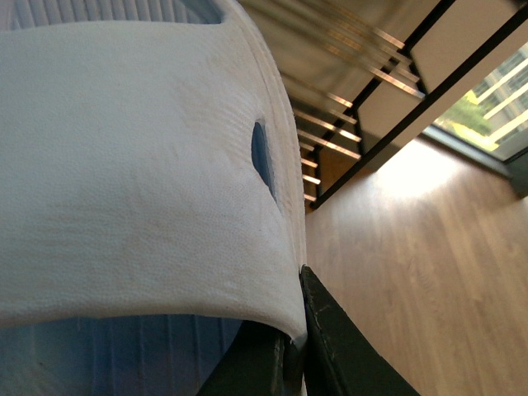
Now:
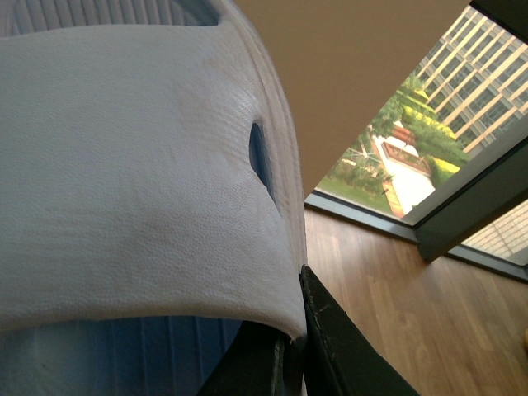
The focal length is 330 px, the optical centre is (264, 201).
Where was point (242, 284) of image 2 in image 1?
moved
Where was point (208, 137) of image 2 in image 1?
moved
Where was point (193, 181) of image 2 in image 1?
moved
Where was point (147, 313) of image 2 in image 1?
on the gripper
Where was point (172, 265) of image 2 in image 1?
moved
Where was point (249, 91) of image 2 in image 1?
moved
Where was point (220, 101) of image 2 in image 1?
moved
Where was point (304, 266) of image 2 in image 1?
on the gripper
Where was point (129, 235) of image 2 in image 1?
moved
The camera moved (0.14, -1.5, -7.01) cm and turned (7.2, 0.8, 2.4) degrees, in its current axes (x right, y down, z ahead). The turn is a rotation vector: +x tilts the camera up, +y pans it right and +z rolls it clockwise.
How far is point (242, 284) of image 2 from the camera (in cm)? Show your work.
Same point in image 1: it moved, so can't triangulate
Estimated depth ≈ 6.5 cm
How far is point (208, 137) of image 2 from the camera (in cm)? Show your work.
Same point in image 1: it moved, so can't triangulate
Estimated depth ≈ 7.5 cm
